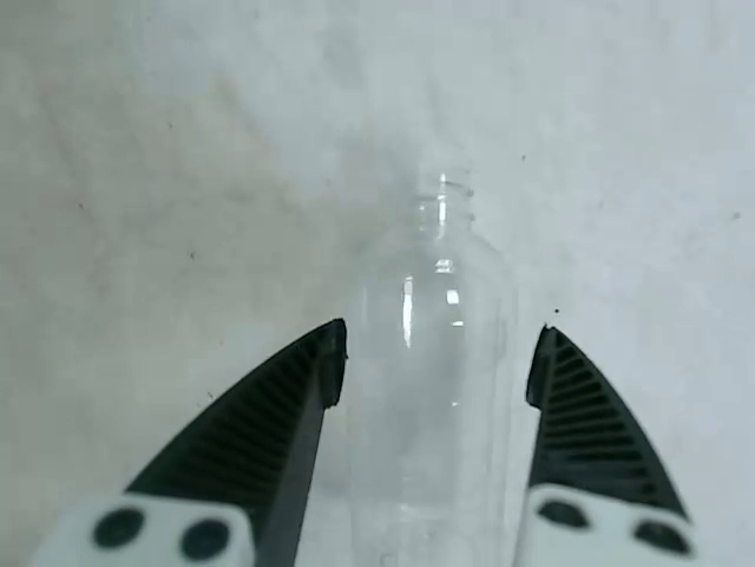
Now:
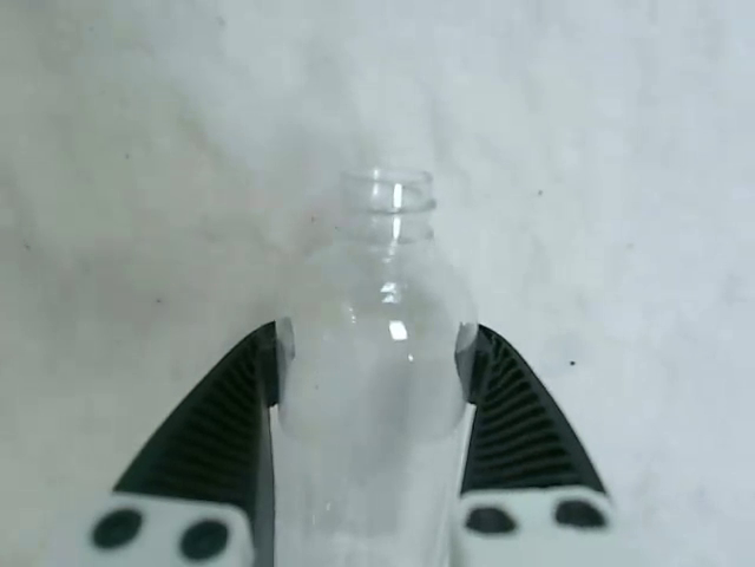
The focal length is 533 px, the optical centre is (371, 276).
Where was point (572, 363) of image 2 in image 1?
[557, 310]
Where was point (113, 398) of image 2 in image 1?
[150, 349]
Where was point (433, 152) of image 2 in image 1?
[433, 126]
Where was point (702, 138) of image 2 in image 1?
[657, 114]
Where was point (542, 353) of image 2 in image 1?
[528, 304]
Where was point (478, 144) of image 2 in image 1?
[470, 119]
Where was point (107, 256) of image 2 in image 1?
[152, 218]
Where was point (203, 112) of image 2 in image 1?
[240, 92]
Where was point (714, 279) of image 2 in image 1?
[673, 236]
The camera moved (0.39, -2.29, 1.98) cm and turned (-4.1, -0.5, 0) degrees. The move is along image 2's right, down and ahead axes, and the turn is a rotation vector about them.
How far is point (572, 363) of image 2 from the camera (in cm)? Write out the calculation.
Match in image 1: (557, 310)
Lens distortion: small
With the camera's turn undone = (557, 310) rotated by (4.1, 0.5, 0) degrees = (562, 272)
Shift in y = 272 − 363 = -91 px
Pixels from centre = 272 − 276 = -4 px
Depth = (focal length × move down − pixels from centre × move ahead) ÷ shift = (533 × (-2.29) − (-4) × 1.98) ÷ (-91) = (-1220.57 − (-7.92)) ÷ (-91) = -1212.65 ÷ (-91) = 13.3 cm
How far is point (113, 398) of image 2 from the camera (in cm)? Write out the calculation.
Match in image 1: (150, 349)
Lens distortion: small
With the camera's turn undone = (150, 349) rotated by (4.1, 0.5, 0) degrees = (157, 310)
Shift in y = 310 − 398 = -88 px
Pixels from centre = 310 − 276 = 34 px
Depth = (focal length × move down − pixels from centre × move ahead) ÷ shift = (533 × (-2.29) − 34 × 1.98) ÷ (-88) = (-1220.57 − 67.32) ÷ (-88) = -1287.89 ÷ (-88) = 14.6 cm
